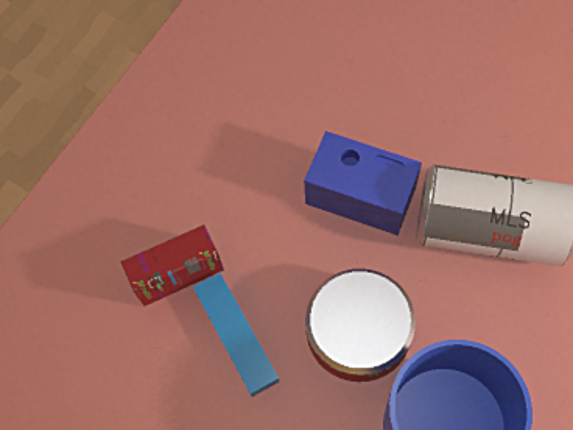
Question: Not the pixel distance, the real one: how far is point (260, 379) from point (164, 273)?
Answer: 0.111 m.

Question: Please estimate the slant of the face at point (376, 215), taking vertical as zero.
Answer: 0 degrees.

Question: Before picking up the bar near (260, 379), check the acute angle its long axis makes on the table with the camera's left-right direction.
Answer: 62 degrees.

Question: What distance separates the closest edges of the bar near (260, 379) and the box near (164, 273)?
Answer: 0.005 m.

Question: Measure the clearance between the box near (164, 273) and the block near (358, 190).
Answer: 0.087 m.

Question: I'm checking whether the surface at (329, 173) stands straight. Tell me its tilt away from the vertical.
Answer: 90 degrees.

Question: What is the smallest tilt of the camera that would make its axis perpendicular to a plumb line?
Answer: 65 degrees.

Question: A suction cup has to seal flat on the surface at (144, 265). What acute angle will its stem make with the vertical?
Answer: 0 degrees.

